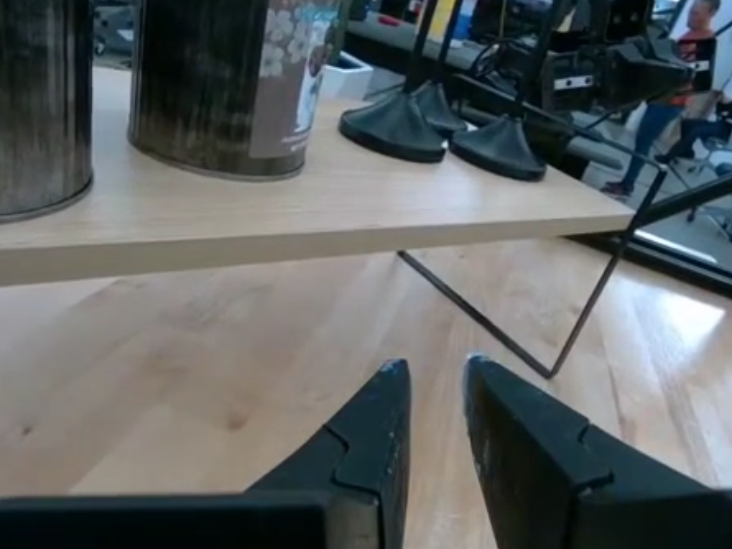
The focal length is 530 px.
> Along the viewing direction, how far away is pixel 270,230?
18.6 cm.
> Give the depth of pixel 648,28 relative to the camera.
52.9 cm.
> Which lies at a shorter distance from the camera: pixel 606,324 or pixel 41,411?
Pixel 41,411.
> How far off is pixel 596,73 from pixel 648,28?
7.8 cm.
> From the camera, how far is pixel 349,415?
7.9 cm.
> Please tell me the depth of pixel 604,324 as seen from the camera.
52.6 cm.
